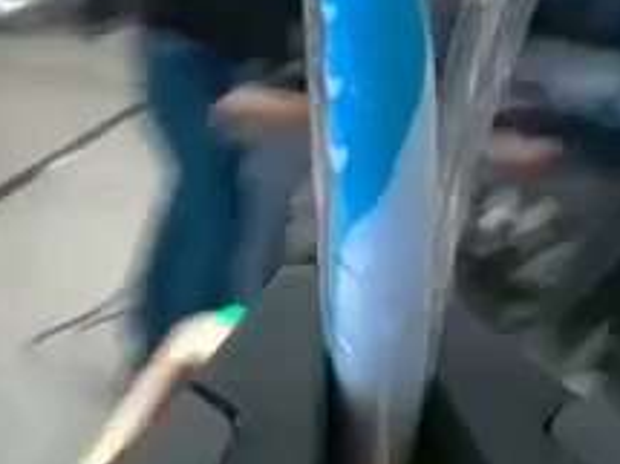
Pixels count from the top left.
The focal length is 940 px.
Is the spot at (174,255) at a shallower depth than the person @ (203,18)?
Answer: No.
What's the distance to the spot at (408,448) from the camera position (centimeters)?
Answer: 8 centimeters.
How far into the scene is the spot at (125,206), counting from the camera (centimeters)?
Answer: 353 centimeters.
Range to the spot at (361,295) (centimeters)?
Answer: 8 centimeters.
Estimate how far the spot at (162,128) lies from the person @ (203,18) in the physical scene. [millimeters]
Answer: 259 millimeters.
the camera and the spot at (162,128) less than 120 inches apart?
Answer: Yes.
